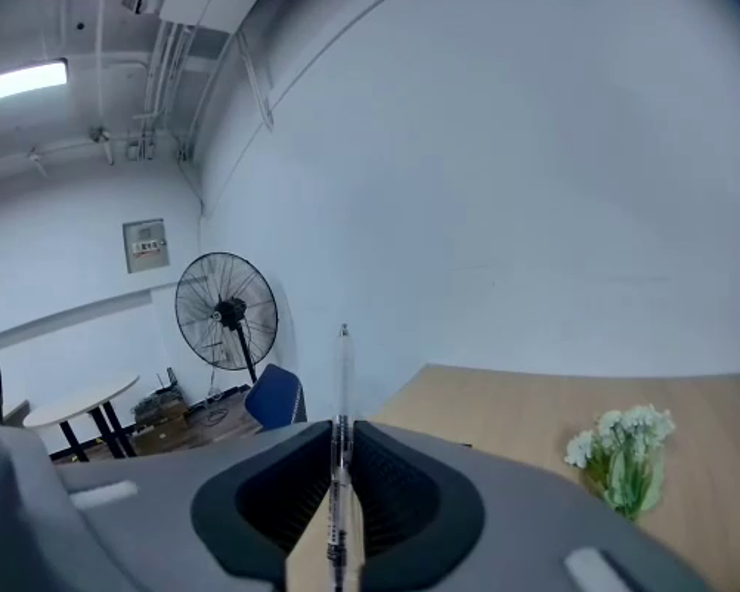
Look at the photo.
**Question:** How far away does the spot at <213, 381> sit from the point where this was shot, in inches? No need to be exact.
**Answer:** 83 inches or so.

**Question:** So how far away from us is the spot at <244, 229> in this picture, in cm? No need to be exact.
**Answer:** Around 146 centimetres.

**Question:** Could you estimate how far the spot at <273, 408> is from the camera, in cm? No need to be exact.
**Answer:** The spot at <273, 408> sits about 70 centimetres away.

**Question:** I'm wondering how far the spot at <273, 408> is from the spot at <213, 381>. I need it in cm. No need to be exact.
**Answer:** About 212 centimetres.

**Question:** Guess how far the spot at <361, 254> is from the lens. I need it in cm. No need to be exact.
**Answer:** The depth is 84 centimetres.

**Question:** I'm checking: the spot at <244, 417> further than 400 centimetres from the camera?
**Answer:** no

